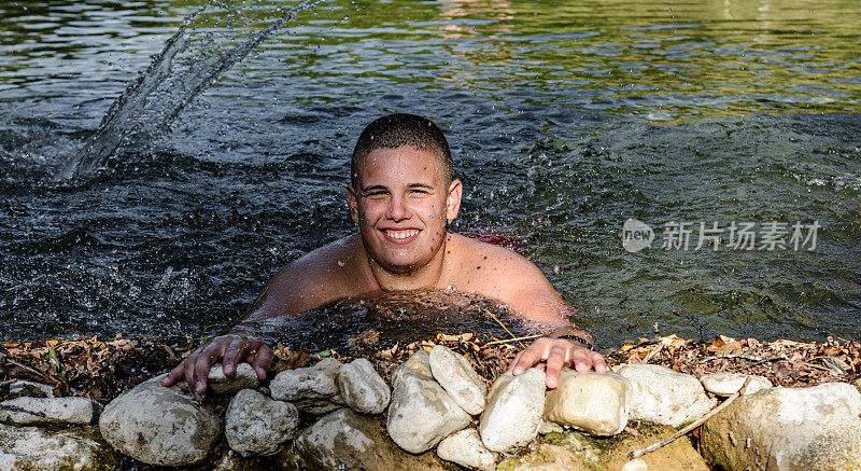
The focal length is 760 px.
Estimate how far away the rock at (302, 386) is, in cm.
302.1
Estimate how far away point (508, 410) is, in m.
2.887
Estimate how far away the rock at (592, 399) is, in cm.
289.1
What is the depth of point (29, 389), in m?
3.111
